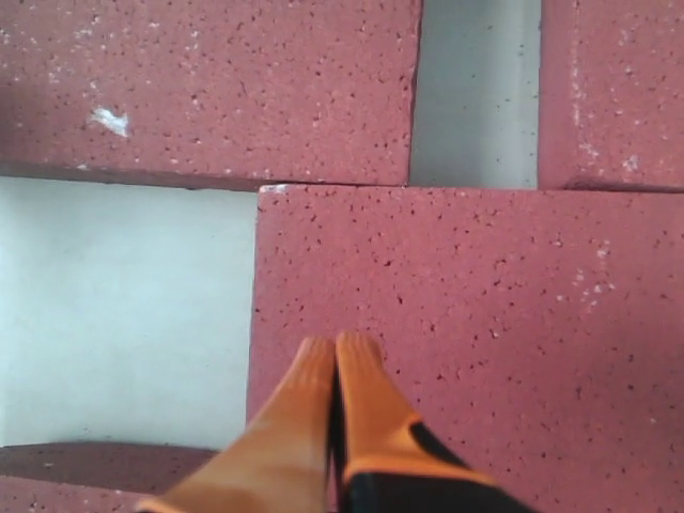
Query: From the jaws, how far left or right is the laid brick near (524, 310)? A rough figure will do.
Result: Right 7 centimeters
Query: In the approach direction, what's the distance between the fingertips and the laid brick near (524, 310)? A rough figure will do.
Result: 6 centimeters
